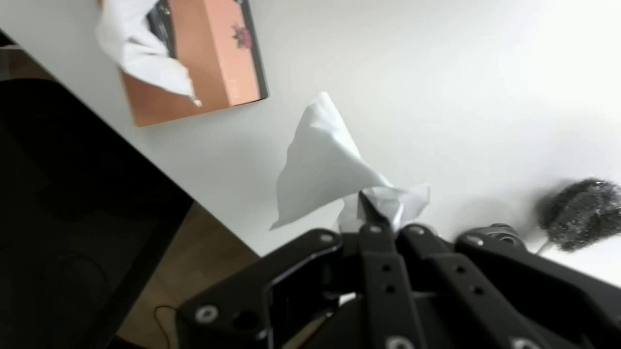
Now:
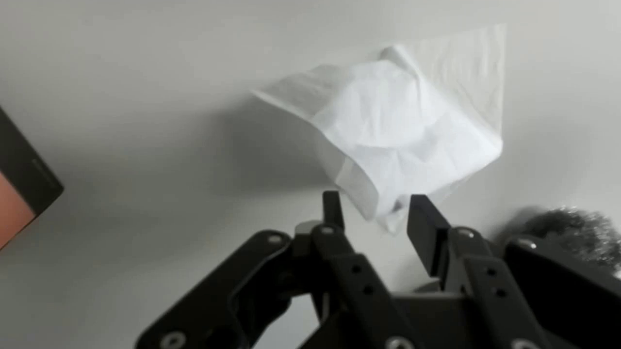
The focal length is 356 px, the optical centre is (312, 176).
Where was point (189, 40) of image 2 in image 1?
[358, 20]
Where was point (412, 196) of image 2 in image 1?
moved
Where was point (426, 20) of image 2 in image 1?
[501, 25]
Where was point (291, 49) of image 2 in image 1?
[413, 32]
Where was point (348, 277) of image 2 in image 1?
on the gripper
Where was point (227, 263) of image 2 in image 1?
on the gripper
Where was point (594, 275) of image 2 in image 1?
on the gripper
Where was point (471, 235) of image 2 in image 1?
on the gripper
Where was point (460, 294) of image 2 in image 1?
on the gripper
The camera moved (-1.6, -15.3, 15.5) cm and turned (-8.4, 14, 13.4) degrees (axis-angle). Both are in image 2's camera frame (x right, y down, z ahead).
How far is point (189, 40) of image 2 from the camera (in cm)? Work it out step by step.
Match in image 1: (358, 20)
Lens distortion: small
Without the rotation = (358, 20) rotated by (8.4, -14, -13.4) degrees = (224, -46)
Parallax in y = -46 - 40 = -86 px
Pixels from centre = -46 - 176 = -222 px
Depth = (focal length * move down - pixels from centre * move ahead) / parallax = (356 * (-15.3) - (-222) * 15.5) / (-86) = (-5446.8 - (-3441)) / (-86) = -2005.8 / (-86) = 23.3 cm
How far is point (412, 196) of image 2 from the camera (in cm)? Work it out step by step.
Match in image 1: it moved, so can't triangulate
Estimated depth ~ 16.7 cm
